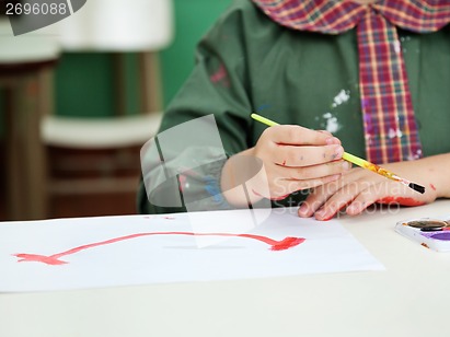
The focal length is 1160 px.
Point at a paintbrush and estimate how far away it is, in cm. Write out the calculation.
Position in the image: (356, 160)
Edge pixels: (251, 114), (424, 190)
Apparent size = sqrt((424 - 251)^2 + (190 - 114)^2) = 189 px
Real size ≈ 14.2 cm
Depth = focal length * real size / apparent size = 1160 * 14.2 / 189 = 87.2 cm
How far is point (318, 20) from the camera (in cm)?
112.1
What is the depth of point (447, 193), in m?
0.977
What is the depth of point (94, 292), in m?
0.728
